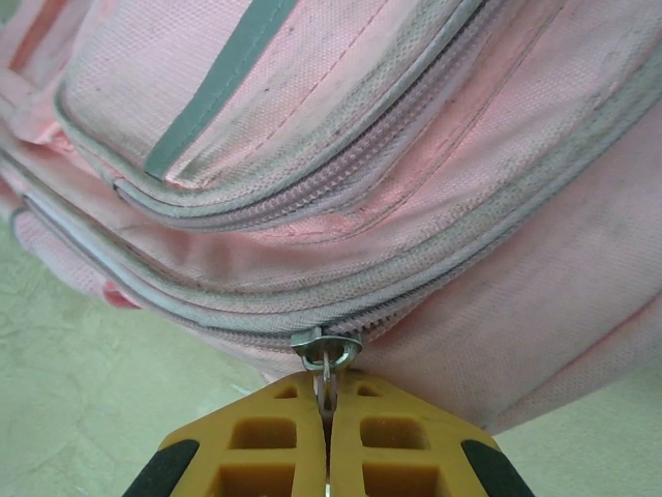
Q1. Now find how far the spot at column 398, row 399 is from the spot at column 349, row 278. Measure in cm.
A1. 2.6

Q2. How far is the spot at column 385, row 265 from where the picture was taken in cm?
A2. 8.5

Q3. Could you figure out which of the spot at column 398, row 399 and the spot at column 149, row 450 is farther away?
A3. spot at column 149, row 450

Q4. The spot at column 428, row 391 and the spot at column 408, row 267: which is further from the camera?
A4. spot at column 428, row 391

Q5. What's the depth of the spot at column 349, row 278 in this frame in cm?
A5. 8.6

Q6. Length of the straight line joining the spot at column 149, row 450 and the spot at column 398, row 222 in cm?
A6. 23.4

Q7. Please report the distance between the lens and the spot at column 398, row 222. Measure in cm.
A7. 8.8

